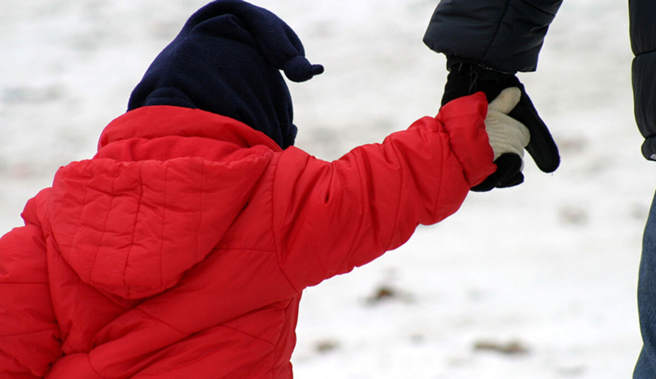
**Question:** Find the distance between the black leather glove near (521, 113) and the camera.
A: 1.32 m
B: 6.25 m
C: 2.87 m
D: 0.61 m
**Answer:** A

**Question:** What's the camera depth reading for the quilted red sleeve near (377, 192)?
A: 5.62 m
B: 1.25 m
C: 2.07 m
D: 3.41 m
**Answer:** B

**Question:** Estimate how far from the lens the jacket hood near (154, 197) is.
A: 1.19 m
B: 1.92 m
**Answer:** A

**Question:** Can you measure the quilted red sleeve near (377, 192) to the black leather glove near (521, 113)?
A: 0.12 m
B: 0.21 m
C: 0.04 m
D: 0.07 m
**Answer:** B

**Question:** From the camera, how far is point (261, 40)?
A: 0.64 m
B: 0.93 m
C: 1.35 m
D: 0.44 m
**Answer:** C

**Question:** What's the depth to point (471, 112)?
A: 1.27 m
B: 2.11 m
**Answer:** A

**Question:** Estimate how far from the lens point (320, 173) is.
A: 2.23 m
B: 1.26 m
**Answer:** B

